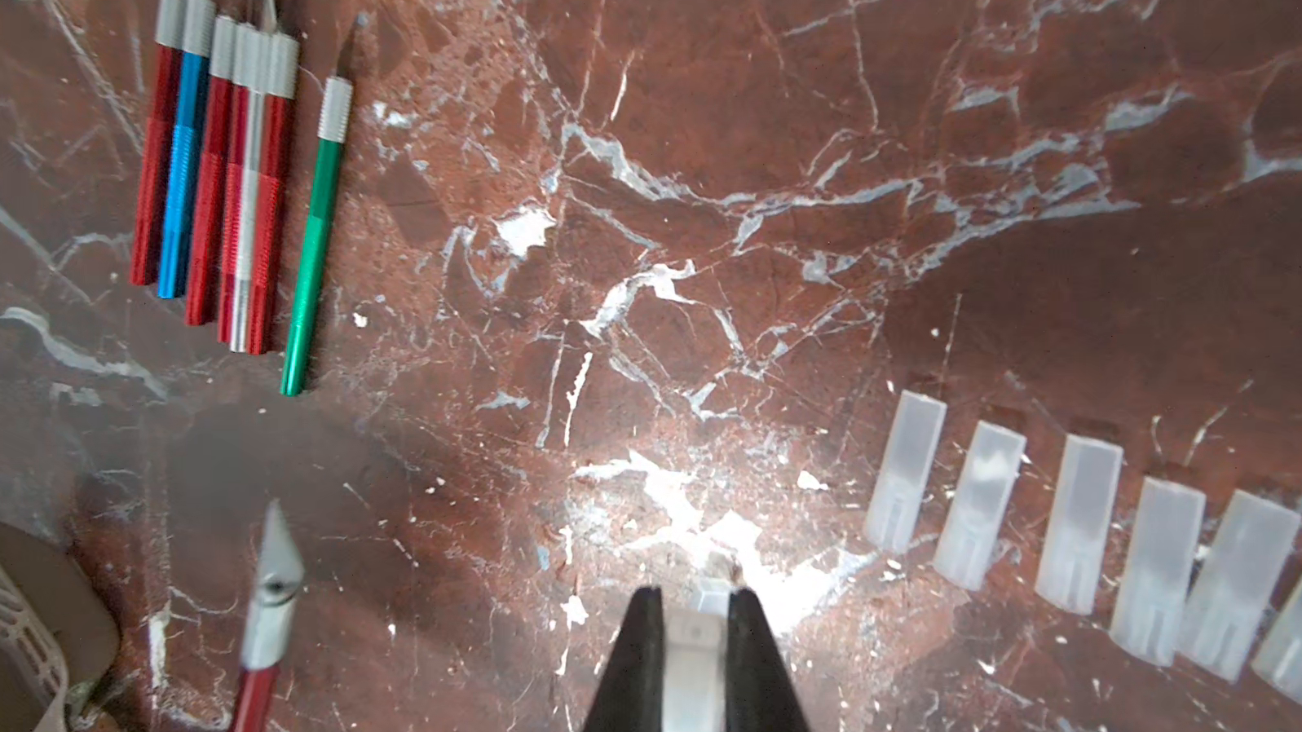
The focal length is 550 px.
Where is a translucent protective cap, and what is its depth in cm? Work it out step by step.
Pixel: (993, 462)
Endpoints: (954, 583), (1004, 428)
Size in the image = sqrt((1004 - 954)^2 + (583 - 428)^2) = 163 px
Real size: about 4.1 cm
Distance from the camera = focal length * real size / size in the image = 550 * 4.1 / 163 = 13.8 cm
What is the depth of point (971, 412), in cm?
15.3
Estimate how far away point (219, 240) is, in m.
0.224
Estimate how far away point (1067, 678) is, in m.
0.151
